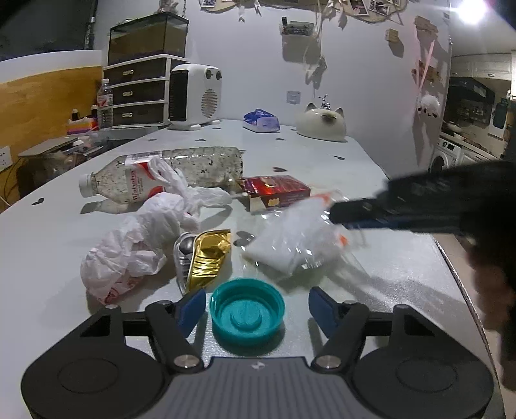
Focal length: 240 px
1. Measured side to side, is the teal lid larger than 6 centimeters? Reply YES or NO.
NO
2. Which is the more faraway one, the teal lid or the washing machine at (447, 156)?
washing machine
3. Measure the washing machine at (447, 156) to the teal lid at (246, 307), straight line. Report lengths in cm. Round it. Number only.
293
